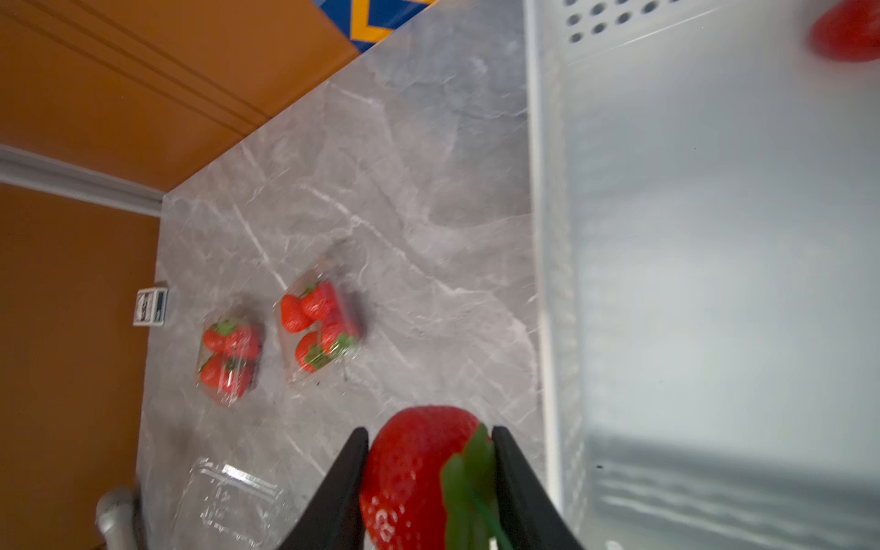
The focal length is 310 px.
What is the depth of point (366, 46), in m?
0.414
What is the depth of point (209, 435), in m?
0.453
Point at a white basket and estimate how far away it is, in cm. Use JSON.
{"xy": [707, 138], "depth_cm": 19.7}
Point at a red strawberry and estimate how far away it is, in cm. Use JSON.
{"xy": [298, 321], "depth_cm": 33.6}
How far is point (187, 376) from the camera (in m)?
0.509
